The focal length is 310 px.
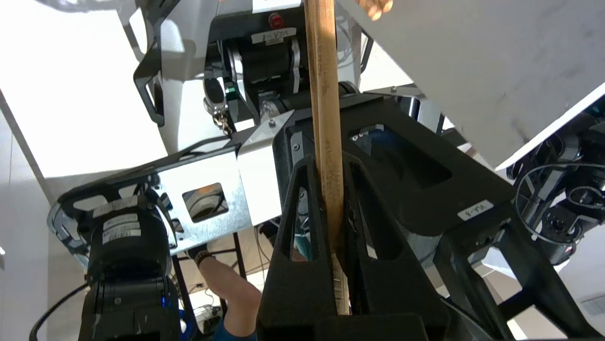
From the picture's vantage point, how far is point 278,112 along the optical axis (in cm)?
50.4

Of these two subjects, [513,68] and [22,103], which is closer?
[513,68]

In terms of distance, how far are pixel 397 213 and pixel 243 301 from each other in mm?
1030

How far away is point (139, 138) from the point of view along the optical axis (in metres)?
0.99

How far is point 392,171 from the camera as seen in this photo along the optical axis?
17.65 inches

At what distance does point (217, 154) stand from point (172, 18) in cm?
29.8

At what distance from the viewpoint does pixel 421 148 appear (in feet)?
1.23

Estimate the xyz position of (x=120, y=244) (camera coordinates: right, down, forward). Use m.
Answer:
(-0.192, 0.074, 0.332)

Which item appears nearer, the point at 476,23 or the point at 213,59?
the point at 476,23

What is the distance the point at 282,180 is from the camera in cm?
45.4

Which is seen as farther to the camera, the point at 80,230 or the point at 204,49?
the point at 204,49

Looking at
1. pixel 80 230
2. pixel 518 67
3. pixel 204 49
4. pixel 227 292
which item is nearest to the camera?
pixel 518 67

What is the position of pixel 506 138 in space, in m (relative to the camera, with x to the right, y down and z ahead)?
(0.102, -0.018, 0.150)

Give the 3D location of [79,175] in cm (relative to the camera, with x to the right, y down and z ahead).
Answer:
(-70.9, 0.2, 99.5)

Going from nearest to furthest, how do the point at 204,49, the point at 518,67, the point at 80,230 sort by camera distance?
the point at 518,67
the point at 80,230
the point at 204,49

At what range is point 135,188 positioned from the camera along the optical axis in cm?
37.9

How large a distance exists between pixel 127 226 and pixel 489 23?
1.236 ft

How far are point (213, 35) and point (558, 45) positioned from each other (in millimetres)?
555

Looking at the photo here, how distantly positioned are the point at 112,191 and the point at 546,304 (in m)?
0.48

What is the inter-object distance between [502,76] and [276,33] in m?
0.54

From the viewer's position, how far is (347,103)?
0.47 m

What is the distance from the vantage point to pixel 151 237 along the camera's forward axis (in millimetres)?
355

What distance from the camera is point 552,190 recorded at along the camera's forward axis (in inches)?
19.12
